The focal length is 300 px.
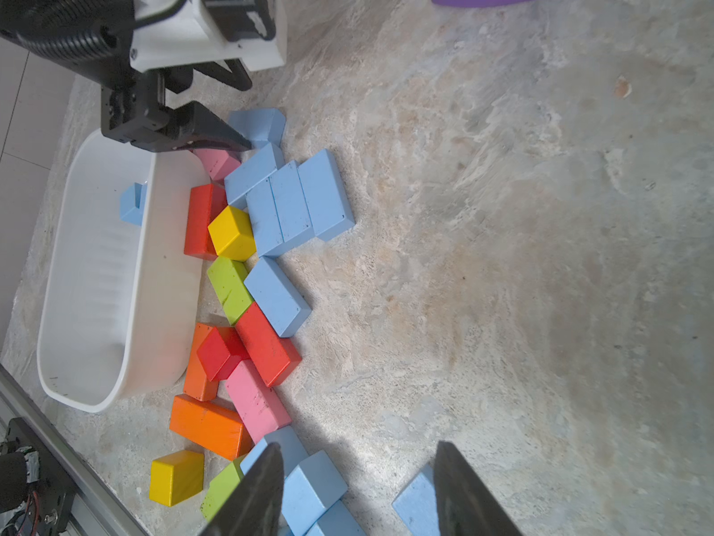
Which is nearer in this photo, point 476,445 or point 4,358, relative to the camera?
point 476,445

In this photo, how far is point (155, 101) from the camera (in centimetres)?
21.2

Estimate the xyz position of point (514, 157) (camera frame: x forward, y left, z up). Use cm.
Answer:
(19.0, -9.8, 6.4)

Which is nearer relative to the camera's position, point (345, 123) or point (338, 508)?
point (338, 508)

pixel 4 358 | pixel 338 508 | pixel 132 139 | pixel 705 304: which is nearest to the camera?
pixel 705 304

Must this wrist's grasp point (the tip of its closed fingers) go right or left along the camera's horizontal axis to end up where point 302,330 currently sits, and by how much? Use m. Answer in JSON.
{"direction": "left", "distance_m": 0.046}

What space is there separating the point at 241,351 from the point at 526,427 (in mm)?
207

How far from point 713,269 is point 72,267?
52.0cm

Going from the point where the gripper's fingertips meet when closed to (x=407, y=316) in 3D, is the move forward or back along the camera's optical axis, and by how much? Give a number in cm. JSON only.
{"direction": "forward", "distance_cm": 11.1}

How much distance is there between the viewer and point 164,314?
263 millimetres

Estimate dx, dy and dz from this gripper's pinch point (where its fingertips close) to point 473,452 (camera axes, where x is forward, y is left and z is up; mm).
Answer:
(78, -67, -46)

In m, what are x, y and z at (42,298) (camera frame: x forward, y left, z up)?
(0.482, 0.506, -0.045)

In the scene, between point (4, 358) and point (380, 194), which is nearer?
point (380, 194)

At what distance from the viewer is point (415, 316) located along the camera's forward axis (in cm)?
20.1

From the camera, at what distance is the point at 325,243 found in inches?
9.74

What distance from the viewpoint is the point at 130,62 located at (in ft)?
0.647

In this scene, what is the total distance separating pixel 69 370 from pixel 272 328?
242mm

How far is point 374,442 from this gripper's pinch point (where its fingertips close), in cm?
12.0

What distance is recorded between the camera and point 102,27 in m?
0.178

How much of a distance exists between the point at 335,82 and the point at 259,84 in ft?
0.320

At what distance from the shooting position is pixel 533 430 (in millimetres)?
160

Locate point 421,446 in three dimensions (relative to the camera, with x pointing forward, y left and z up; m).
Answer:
(0.184, -0.041, -0.105)

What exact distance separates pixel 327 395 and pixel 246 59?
0.723 feet

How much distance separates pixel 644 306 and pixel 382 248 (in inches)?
5.85

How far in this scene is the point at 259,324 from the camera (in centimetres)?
24.5

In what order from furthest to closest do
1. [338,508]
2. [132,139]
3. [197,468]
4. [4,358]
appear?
[4,358] > [197,468] > [132,139] > [338,508]

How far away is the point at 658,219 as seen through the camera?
0.153 m
